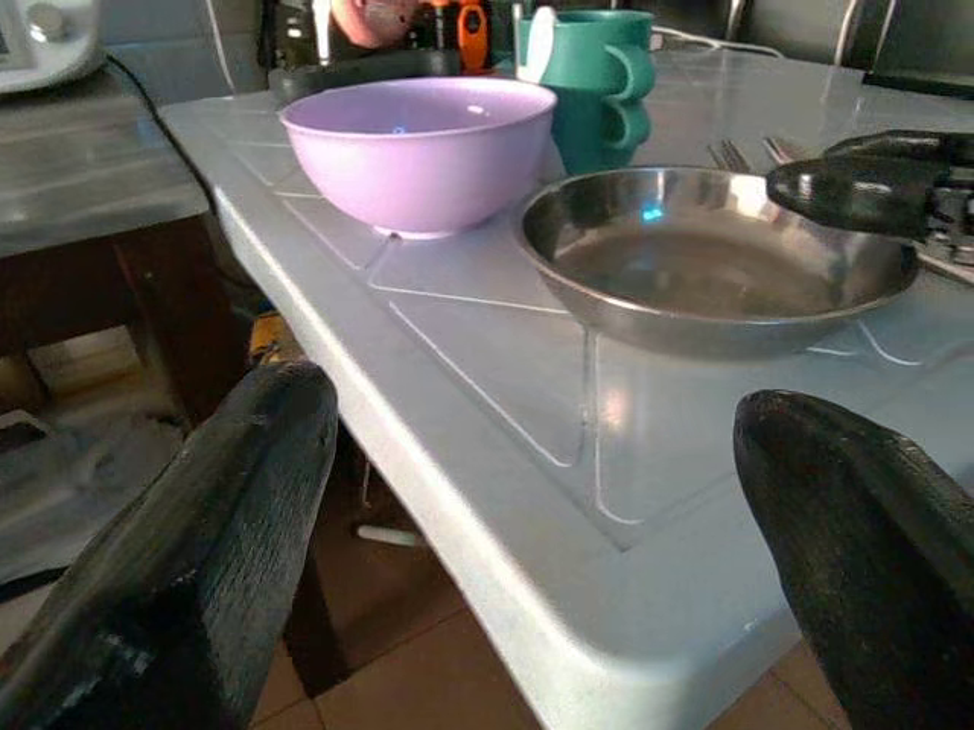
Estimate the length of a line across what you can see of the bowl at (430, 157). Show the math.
Physical size ~ 12.1 cm
Opposite edges: (297, 157), (541, 157)
Size in pixels = 541 - 297 = 244 px
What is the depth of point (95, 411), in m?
0.929
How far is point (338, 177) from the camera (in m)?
0.300
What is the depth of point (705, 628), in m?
0.142
